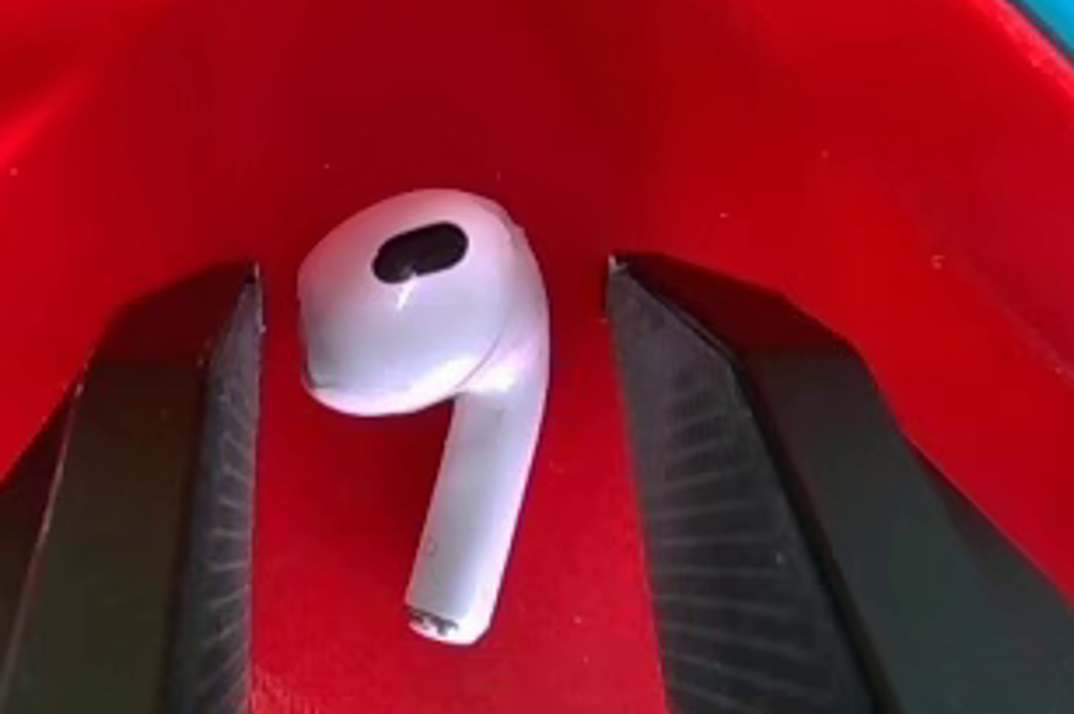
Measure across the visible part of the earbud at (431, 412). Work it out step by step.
Real span ≈ 3.4 cm
Edge pixels: (413, 195), (451, 642)
Span in the image = sqrt((451 - 413)^2 + (642 - 195)^2) = 449 px
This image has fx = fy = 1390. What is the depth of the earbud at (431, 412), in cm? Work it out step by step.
Distance from the camera = focal length * real span / span in the image = 1390 * 3.4 / 449 = 10.5 cm
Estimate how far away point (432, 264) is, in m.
0.10
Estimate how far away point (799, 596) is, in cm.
6.4
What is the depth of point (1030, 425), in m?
0.12
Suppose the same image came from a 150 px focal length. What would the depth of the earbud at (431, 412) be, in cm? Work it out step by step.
Distance from the camera = focal length * real span / span in the image = 150 * 3.4 / 449 = 1.1 cm
